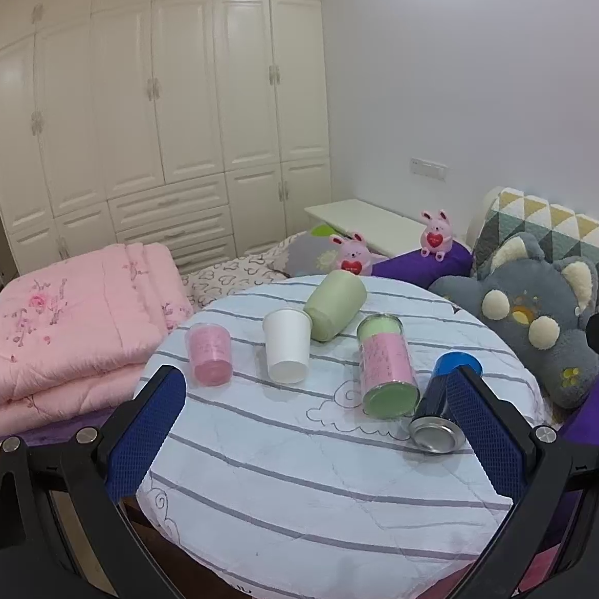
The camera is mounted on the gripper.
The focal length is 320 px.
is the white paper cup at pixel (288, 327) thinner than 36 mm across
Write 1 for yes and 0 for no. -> 0
